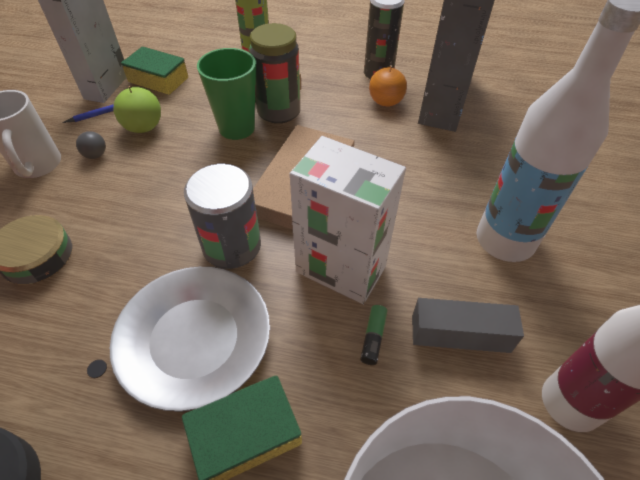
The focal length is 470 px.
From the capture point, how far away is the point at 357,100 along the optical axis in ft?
2.57

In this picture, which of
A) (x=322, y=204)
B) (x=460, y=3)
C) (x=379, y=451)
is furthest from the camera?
(x=460, y=3)

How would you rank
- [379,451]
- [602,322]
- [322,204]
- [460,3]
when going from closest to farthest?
[379,451] → [322,204] → [602,322] → [460,3]

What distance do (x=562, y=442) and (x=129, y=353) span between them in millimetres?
408

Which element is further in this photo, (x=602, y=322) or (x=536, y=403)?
(x=602, y=322)

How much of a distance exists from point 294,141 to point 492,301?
345mm

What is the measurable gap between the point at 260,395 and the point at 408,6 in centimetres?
86.6

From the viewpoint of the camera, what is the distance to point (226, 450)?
416mm

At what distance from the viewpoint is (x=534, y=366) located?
0.50 metres

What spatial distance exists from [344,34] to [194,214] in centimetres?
58.2

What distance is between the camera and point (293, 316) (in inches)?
21.09

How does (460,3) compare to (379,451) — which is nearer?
(379,451)

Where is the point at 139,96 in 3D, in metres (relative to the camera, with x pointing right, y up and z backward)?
(-0.264, 0.210, -0.687)

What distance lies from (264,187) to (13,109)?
14.51 inches

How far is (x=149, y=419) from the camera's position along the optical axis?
0.47 m

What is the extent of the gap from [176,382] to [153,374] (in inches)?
1.03

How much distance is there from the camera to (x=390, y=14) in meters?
0.72

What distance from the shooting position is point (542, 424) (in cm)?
35.2

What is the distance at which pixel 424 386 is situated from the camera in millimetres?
487

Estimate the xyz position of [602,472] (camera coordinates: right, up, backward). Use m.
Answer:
(0.263, -0.217, -0.438)

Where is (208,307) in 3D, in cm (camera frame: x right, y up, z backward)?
(-12.8, -7.7, -53.8)

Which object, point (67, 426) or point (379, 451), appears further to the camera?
point (67, 426)

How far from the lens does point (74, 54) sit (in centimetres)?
71.1
